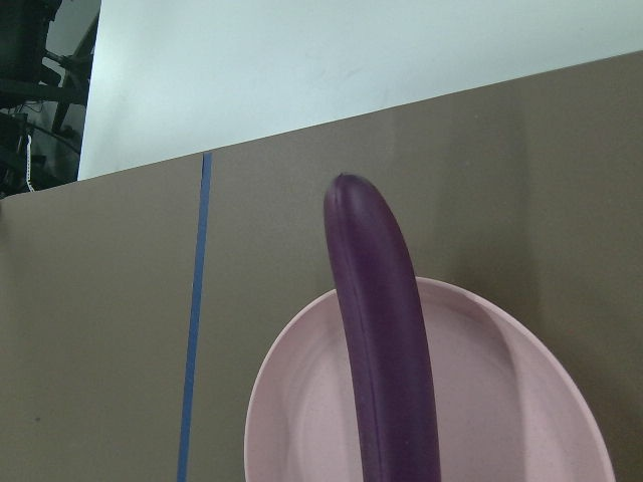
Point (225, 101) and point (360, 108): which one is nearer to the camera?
point (360, 108)
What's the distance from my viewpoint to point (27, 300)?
Its depth is about 530 millimeters.
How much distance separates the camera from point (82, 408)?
Roughly 443 millimeters from the viewpoint.
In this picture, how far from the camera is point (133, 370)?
411 millimeters or so.
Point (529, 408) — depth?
Roughly 231 millimeters from the viewpoint.
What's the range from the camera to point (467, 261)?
About 266 millimeters.
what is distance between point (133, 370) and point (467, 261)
~306 millimeters
